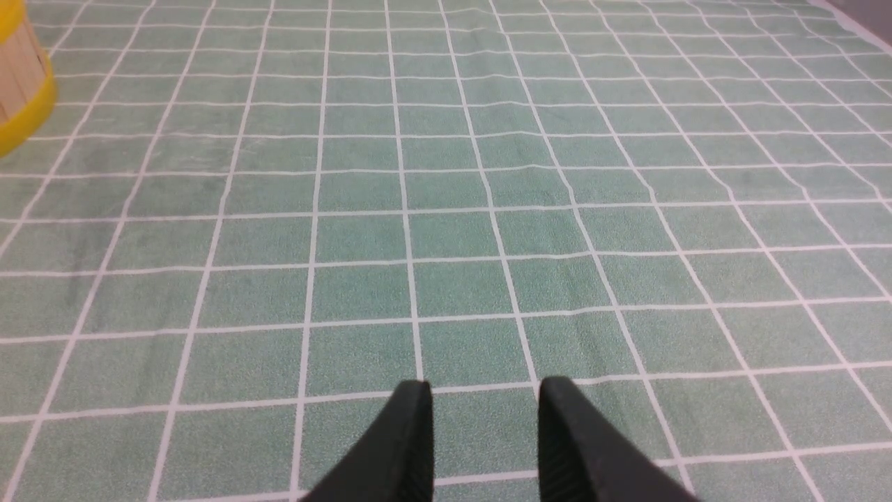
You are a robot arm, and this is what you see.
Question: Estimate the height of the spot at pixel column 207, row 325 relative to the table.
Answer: 0 mm

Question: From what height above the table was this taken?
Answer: 215 mm

